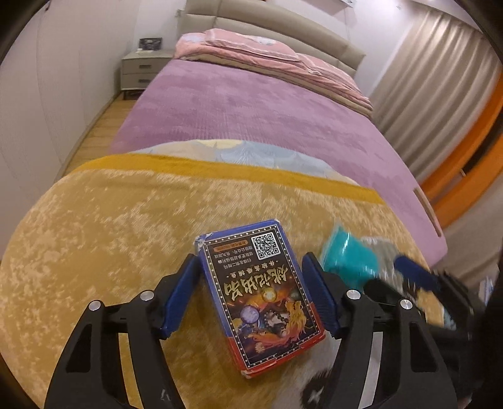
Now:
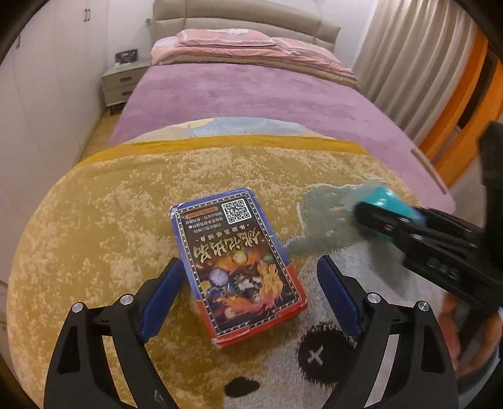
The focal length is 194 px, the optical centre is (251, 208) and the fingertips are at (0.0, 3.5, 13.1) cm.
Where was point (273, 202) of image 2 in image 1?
[299, 253]
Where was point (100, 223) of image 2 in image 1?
[108, 249]
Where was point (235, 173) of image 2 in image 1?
[264, 216]
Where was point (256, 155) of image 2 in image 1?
[286, 197]
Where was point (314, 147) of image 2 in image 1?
[339, 193]
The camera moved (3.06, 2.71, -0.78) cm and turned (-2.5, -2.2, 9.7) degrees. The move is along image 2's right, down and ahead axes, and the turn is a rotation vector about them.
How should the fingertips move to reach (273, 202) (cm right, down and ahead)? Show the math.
Match in image 1: (299, 253)
Lens distortion: small
Corrected for the turn = (299, 253) rotated by (2.5, 2.2, -9.7) degrees = (313, 235)
Shift in x = 313 - 273 = 40 px
Pixels from centre = 313 - 251 = 62 px
Depth = (focal length × move right - pixels from centre × move ahead) / shift = (194 × 3.06 - 62 × (-0.78)) / 40 = (593.64 - (-48.36)) / 40 = 642 / 40 = 16.1 cm
Right of the camera = (x - centre x) × depth / focal length = (273 - 251) × 16.1 / 194 = 1.8 cm
Down from the camera = (y - centre y) × depth / focal length = (202 - 208) × 16.1 / 194 = -0.5 cm
Offset = (right, down, depth) - fingertips = (1.8, -0.5, 16.1) - (0.0, 3.5, 13.1) = (1.8, -4.0, 3.0) cm
Would the fingertips close on that exact spot? no
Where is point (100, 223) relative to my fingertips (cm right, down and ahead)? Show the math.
Match in image 1: (108, 249)
Lens distortion: too large to triangulate
Depth by eye ≈ 11.7 cm
Right of the camera ≈ -11.9 cm
Down from the camera ≈ 1.2 cm
Offset = (right, down, depth) - fingertips = (-11.9, 1.2, 11.7) - (0.0, 3.5, 13.1) = (-11.9, -2.3, -1.4) cm
Would the fingertips close on that exact spot? no
